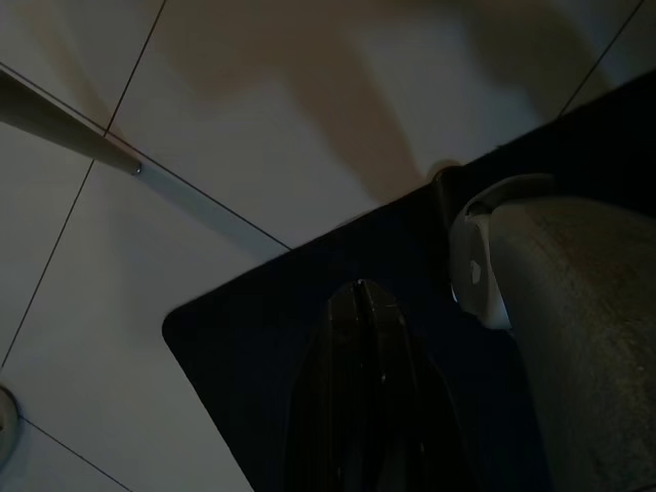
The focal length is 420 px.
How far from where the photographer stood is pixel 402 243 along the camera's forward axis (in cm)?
60.2

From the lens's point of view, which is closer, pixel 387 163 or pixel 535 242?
pixel 535 242

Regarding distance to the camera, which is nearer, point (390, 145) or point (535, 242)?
point (535, 242)

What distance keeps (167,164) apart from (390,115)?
33.3 centimetres

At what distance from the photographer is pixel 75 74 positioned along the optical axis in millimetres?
611

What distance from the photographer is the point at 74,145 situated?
0.45m

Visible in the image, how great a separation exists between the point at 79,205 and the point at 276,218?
12.27 inches

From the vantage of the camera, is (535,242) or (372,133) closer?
(535,242)

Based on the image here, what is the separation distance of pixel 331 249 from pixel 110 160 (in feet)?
1.05

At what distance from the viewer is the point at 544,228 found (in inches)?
6.62

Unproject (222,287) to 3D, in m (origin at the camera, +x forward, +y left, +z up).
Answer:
(0.643, 0.167, -0.065)

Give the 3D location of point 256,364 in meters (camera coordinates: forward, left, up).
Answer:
(0.650, 0.116, -0.185)

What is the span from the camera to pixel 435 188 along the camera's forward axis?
58.0 centimetres

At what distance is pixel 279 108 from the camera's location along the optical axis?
59.0cm

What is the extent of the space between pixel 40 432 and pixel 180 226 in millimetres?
475

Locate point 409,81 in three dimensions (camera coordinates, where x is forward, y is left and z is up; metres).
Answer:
(0.565, -0.105, 0.221)

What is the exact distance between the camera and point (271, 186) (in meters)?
0.61

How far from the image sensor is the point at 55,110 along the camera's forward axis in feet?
1.30

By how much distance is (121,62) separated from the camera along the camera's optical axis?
0.60 meters

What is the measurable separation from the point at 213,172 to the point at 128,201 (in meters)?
0.14

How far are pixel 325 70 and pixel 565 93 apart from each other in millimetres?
320
